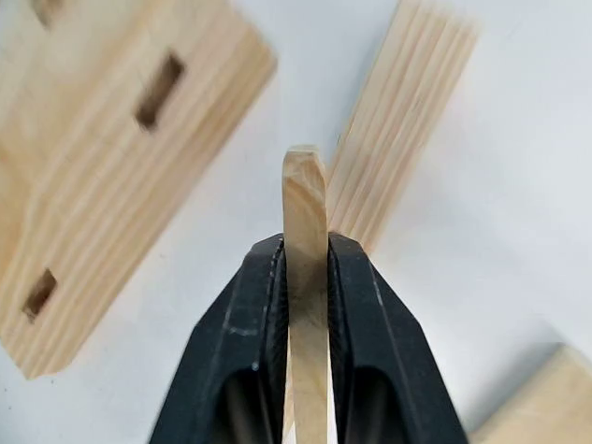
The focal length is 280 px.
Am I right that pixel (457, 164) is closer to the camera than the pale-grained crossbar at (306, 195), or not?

no

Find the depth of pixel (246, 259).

Somewhere near 8.0 cm.

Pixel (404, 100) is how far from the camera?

Approximately 14.9 cm.

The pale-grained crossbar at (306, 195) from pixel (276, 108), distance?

It's about 10.4 cm.

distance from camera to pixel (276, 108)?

I'd estimate 16.4 cm.

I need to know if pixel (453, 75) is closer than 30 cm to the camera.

yes

